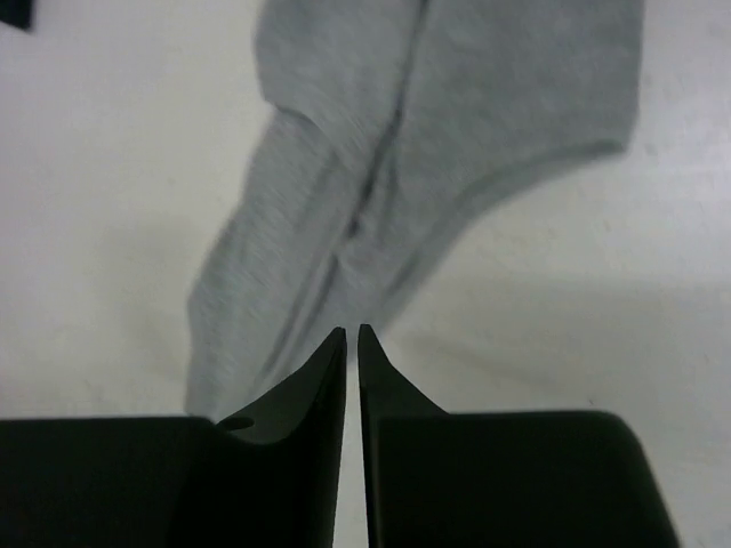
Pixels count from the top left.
[request] The point at (264, 31) is it farther from camera than the point at (134, 328)?
(a) No (b) Yes
[reply] a
[request] Guess how far the point at (669, 43) is from the lens.
(a) 0.146 meters (b) 0.250 meters
[reply] a
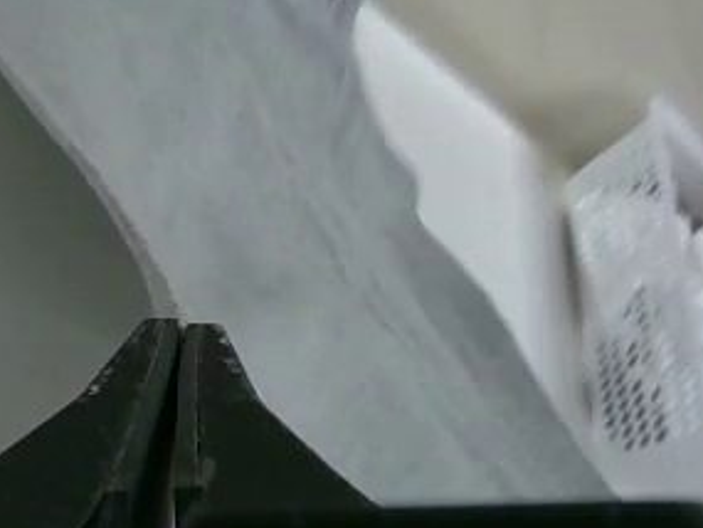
[request] The point at (117, 129) is it farther from camera than the point at (400, 225)?
(a) No (b) Yes
[reply] a
[request] Guess how far the point at (400, 40) is from the lens.
(a) 0.417 meters (b) 0.231 meters (c) 0.752 meters (d) 1.358 meters
[reply] c
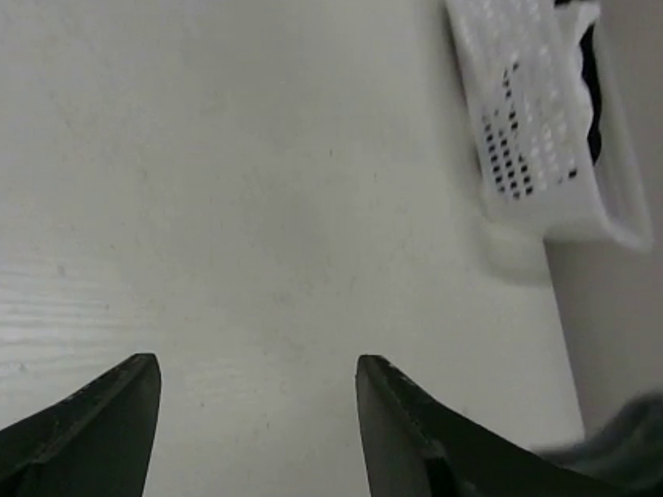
[request] The point at (564, 341) is it farther from camera than the point at (149, 478)?
(a) Yes (b) No
[reply] a
[request] Guess how far the point at (146, 41) is from the lens.
(a) 0.309 meters (b) 0.996 meters (c) 0.555 meters
[reply] a
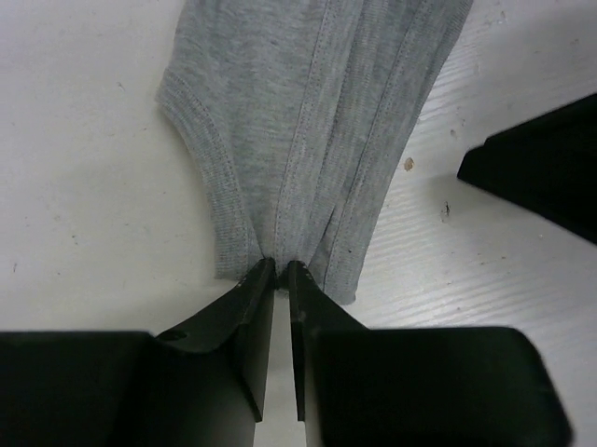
[request] Guess how far the point at (256, 205) is from the lens.
(a) 0.108 meters (b) 0.303 meters (c) 0.215 meters (d) 0.153 meters
[reply] d
